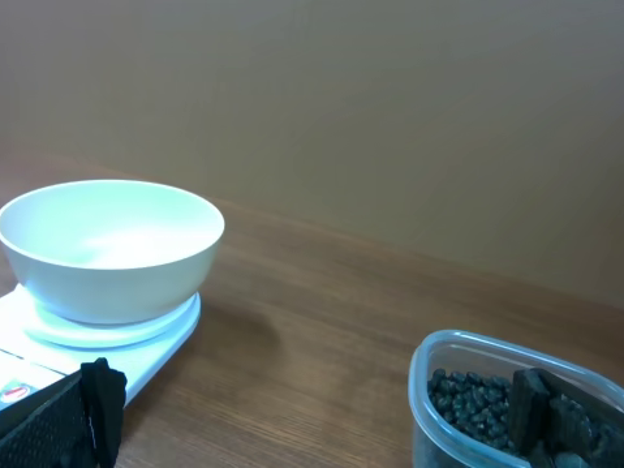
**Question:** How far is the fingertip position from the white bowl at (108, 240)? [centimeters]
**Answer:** 36.9 cm

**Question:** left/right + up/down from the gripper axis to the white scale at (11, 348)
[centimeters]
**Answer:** 22.3 cm left and 13.1 cm down

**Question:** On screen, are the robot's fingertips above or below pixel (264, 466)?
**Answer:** above

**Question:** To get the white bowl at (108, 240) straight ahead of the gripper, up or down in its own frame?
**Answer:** down

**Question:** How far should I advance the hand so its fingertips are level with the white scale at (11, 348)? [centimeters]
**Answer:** 16.7 cm

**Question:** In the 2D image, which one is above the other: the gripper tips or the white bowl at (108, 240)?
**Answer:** the white bowl at (108, 240)

